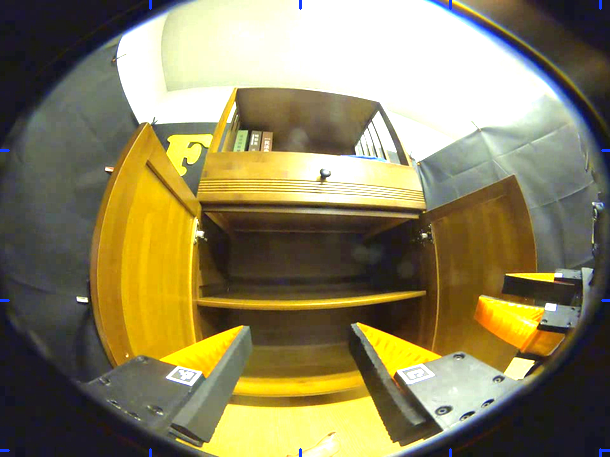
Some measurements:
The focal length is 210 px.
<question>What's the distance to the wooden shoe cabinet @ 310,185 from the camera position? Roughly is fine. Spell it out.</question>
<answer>forty-four centimetres</answer>
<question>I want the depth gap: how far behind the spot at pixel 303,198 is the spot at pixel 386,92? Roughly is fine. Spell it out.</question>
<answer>one hundred eighteen centimetres</answer>
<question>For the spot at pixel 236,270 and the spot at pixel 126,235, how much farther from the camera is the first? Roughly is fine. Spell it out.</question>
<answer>fifty-seven centimetres</answer>
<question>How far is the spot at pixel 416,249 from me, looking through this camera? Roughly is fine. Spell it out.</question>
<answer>forty-nine centimetres</answer>
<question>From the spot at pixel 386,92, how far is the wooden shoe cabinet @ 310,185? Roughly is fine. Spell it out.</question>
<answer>two hundred sixteen centimetres</answer>
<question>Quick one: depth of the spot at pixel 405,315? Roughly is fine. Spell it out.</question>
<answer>fifty centimetres</answer>
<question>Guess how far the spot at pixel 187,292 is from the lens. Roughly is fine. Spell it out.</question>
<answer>thirty-two centimetres</answer>
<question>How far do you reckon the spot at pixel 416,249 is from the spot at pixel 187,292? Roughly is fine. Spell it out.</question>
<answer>fifty-six centimetres</answer>
